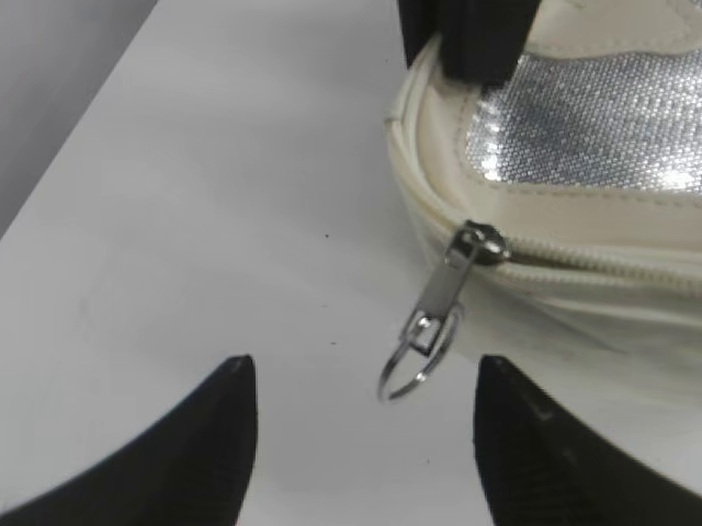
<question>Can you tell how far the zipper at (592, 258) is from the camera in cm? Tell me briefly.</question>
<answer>Roughly 10.1 centimetres.</answer>
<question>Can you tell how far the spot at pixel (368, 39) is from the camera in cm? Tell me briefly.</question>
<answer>Roughly 31.7 centimetres.</answer>
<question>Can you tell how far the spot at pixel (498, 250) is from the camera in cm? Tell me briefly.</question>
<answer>Roughly 10.6 centimetres.</answer>
